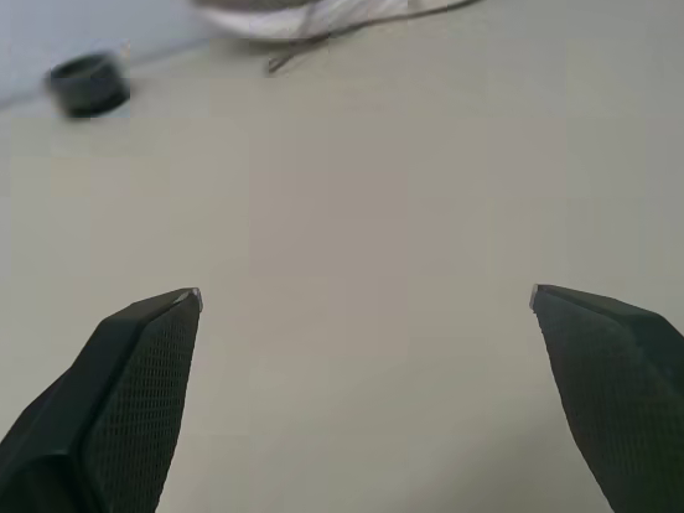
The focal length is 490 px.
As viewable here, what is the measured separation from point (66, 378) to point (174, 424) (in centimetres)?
2.5

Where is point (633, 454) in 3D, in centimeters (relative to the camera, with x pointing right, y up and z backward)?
(4.3, -2.9, -7.2)

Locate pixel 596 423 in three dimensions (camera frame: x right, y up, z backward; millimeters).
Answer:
(42, -28, -81)

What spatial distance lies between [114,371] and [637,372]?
74 mm

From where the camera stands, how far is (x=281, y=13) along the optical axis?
398 mm

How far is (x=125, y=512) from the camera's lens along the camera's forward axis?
0.212ft

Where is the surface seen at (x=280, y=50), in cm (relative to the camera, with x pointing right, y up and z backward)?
(-5.8, 19.5, -45.6)

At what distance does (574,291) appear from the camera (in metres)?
0.10

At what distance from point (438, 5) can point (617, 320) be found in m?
0.41

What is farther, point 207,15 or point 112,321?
point 207,15

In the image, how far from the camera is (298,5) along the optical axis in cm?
39.9

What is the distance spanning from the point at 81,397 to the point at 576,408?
0.08 meters

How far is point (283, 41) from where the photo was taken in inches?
16.30

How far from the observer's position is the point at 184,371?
9.2 cm

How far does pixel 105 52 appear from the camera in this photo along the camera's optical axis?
1.491 ft

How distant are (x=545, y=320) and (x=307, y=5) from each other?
15.00 inches

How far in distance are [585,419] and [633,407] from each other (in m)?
0.01

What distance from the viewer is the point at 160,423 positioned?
77mm

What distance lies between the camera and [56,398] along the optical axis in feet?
0.20
